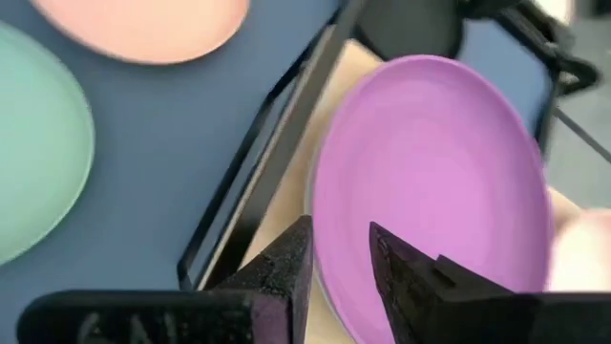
[request] With respect to the gripper, is the pink plate at column 145, row 32 located on the left or on the right?
[reply] Left.
[request] From the jaws, how far left or right is the purple plate at column 430, row 170?
[reply] Right by 7.5 cm.
[request] The pink plate at column 145, row 32 — how far ahead of the fingertips along the approach axis?
[reply] 22.7 cm.
